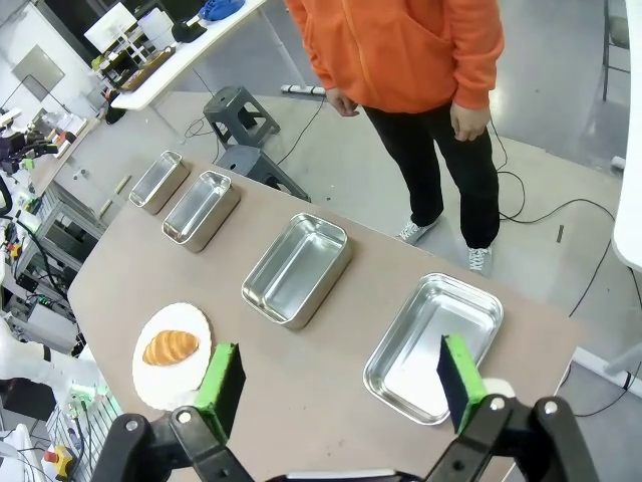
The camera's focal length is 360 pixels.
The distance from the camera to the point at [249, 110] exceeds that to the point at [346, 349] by 200.2 centimeters.
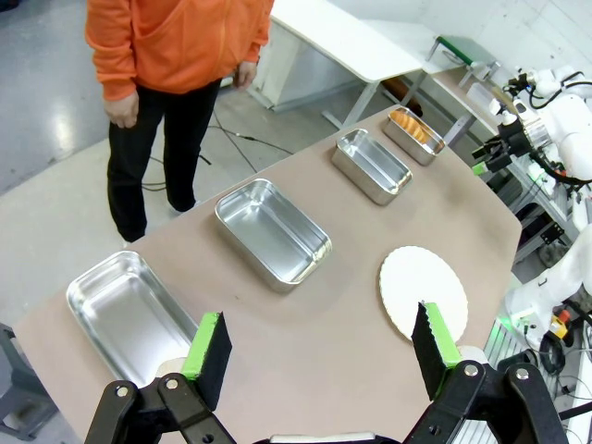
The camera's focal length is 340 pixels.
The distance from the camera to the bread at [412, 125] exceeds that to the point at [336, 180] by 20.9 centimeters.
